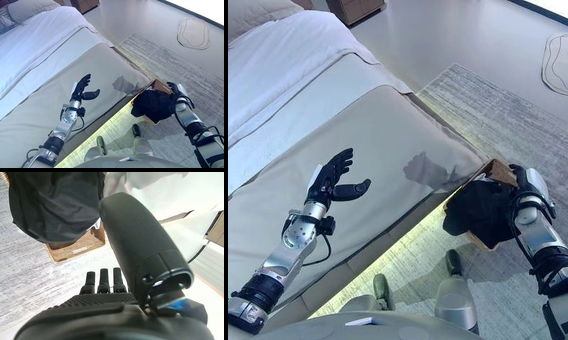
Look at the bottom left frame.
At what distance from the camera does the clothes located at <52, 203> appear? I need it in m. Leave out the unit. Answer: 0.370
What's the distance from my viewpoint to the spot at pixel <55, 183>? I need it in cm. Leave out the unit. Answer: 34.0
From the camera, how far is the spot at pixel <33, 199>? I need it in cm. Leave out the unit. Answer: 35.8
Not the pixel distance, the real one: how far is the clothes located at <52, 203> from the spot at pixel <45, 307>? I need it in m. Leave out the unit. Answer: 1.081
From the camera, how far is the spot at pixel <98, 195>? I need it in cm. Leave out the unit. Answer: 42.6
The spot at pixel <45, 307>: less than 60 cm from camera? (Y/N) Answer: N
